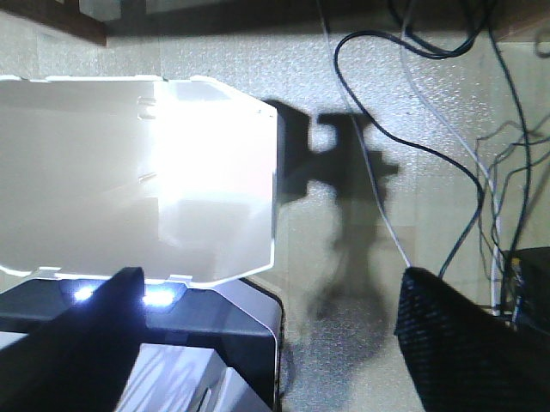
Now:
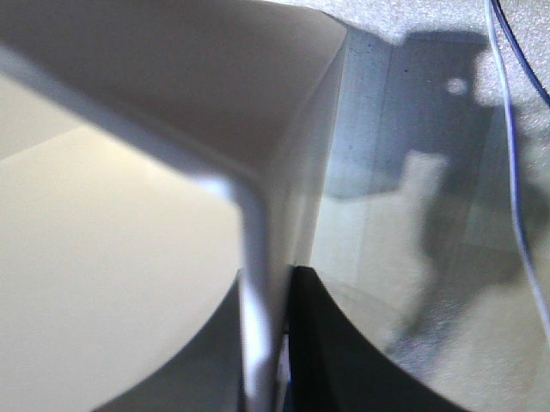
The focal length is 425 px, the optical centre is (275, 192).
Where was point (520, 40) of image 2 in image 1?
[355, 95]
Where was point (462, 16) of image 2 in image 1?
[321, 84]
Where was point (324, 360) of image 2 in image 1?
on the gripper
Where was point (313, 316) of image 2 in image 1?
on the gripper
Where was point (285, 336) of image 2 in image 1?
on the gripper
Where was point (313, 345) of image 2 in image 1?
on the gripper
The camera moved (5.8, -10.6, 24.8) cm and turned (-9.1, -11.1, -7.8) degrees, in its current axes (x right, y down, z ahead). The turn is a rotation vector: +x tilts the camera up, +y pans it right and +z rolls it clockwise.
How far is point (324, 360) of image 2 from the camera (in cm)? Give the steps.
In image 1: it moves with the camera, so can't triangulate
Depth by eye: about 7.3 cm
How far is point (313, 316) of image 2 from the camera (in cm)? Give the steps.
In image 1: it moves with the camera, so can't triangulate
Depth by eye: about 9.2 cm
